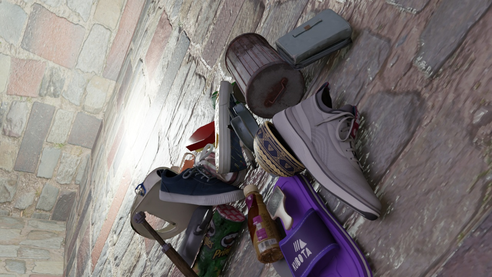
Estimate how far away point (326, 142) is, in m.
0.539
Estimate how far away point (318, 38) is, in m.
0.657
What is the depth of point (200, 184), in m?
0.816
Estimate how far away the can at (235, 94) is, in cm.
96.0
